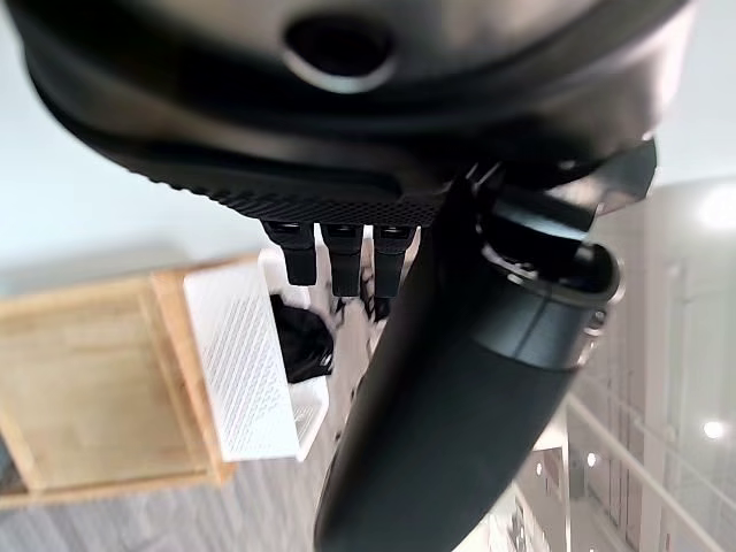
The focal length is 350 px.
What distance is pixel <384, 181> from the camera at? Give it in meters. 0.069
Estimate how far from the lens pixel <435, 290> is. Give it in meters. 0.070
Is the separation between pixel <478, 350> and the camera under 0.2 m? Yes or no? Yes.
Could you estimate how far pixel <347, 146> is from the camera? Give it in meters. 0.060
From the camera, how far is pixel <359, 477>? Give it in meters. 0.082
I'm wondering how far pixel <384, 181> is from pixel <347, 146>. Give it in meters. 0.011
